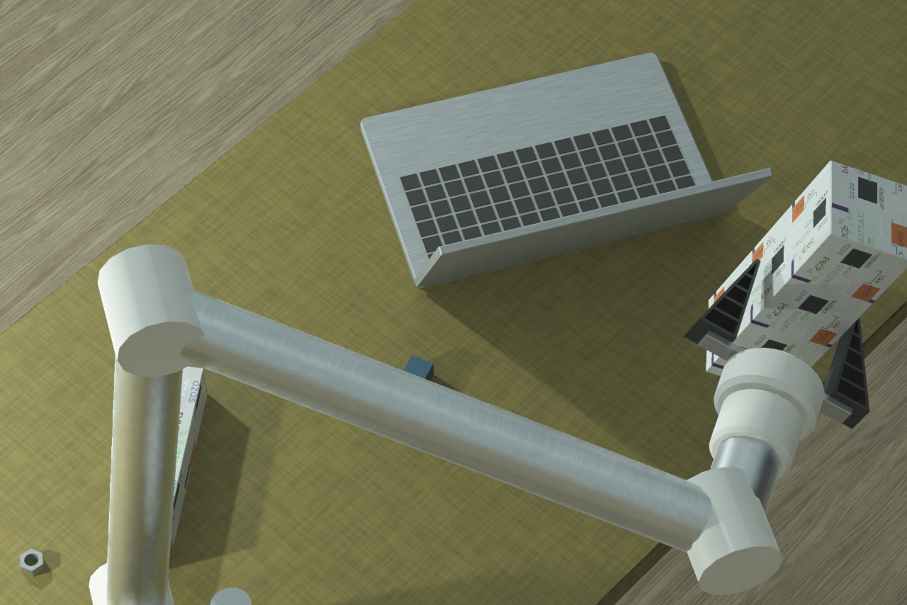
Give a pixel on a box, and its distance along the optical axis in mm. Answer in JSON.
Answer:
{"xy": [822, 264], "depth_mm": 2050}

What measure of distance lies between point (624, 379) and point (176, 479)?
0.41 m

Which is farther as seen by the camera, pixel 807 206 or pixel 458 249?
pixel 458 249

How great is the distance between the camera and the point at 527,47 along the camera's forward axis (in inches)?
106.64

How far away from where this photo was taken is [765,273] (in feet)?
6.95

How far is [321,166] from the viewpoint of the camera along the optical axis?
2623mm

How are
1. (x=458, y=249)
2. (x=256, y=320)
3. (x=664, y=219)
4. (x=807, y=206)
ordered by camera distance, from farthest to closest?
(x=664, y=219) > (x=458, y=249) > (x=807, y=206) > (x=256, y=320)

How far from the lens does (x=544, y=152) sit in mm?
2614

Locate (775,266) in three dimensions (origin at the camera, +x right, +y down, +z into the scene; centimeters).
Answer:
(24.5, -2.8, 210.2)

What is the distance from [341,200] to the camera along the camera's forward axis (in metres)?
2.60

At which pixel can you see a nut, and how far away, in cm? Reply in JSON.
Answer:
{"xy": [30, 557], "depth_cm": 237.0}

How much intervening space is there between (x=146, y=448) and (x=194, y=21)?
1.69m

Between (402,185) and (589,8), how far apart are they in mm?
295

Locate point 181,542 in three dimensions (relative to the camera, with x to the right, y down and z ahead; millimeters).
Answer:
(-235, 207, 2383)

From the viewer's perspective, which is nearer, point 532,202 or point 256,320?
point 256,320

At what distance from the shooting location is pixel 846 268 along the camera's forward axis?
2051 millimetres

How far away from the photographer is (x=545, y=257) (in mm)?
2553

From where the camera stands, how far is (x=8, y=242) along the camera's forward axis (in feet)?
11.18

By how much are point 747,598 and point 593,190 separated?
2.318 feet
